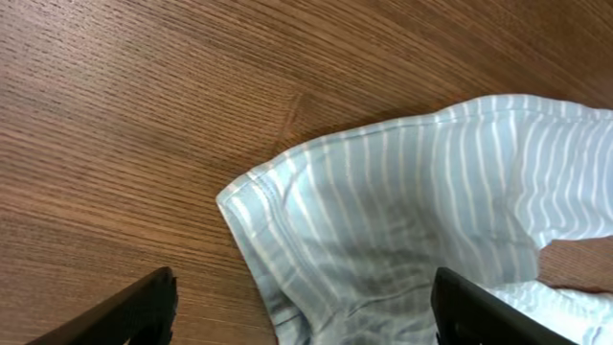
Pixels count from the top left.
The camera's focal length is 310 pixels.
Prompt: The striped cloth seen at (450, 188) is on the left or the right of the end effector?
Response: Right

Prompt: how much further forward from the gripper tips to the striped cloth seen at (450, 188)
No need to be exact.
Response: Approximately 9 cm

